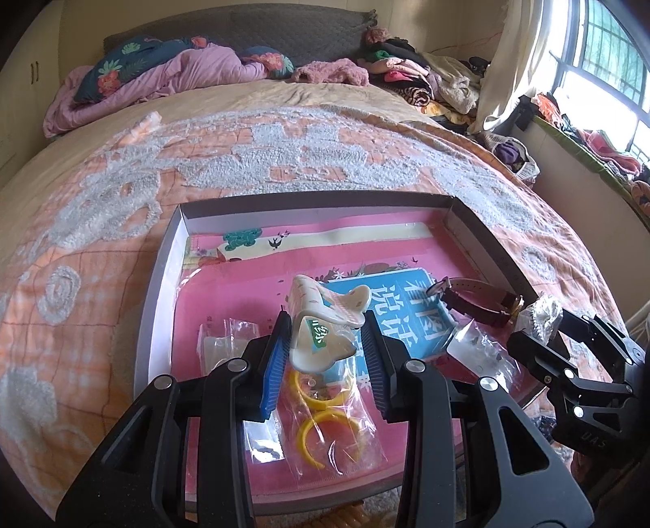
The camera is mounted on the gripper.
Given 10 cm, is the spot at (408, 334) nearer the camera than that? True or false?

false

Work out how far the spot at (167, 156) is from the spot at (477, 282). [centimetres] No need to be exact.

47

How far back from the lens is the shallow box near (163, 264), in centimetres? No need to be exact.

16

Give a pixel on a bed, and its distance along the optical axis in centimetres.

(122, 171), 30 cm

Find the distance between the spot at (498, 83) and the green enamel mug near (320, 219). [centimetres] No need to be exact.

not in this picture

